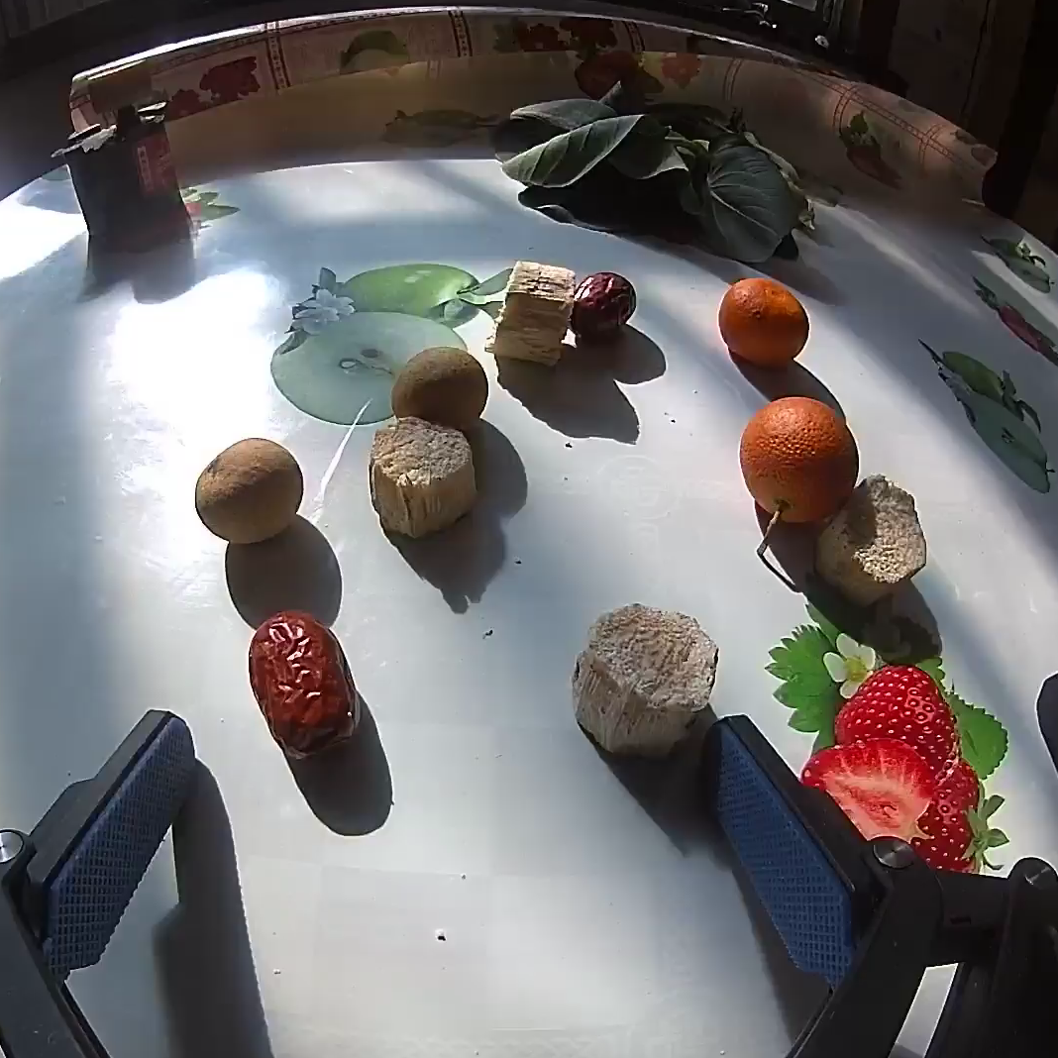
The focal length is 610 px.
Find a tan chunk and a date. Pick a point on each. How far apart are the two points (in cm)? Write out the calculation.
Tan chunk: at (870, 547), depth ≈ 12.2 cm
Date: at (303, 686), depth ≈ 10.6 cm
Gap across the image ≈ 13.1 cm
Depth gap = 12.2 − 10.6 = 1.6 cm
Straight-line distance = √(gap across the image² + depth gap²) = √(13.1² + 1.6²) = 13.2 cm
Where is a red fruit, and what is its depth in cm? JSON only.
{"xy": [881, 784], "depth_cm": 10.4}
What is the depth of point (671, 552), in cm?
14.0
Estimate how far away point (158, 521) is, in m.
0.145
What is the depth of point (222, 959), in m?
0.088
